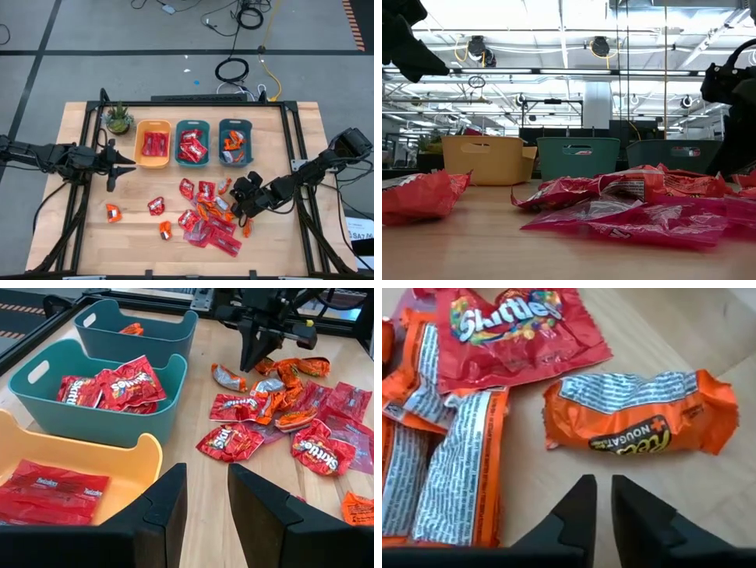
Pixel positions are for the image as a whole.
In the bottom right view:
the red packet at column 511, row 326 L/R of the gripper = left
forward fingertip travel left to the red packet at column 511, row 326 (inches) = 2.1
